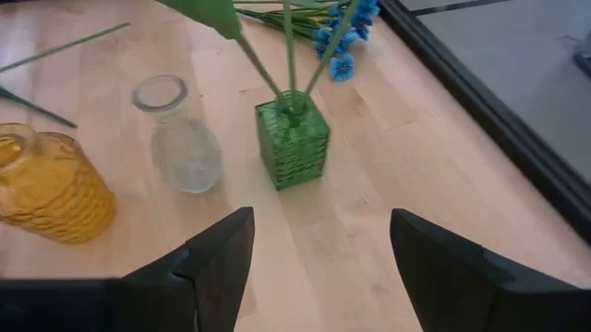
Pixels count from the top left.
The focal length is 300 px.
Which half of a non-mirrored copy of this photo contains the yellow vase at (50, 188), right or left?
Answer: left
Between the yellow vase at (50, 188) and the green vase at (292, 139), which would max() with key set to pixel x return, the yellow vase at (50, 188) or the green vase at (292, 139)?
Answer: the green vase
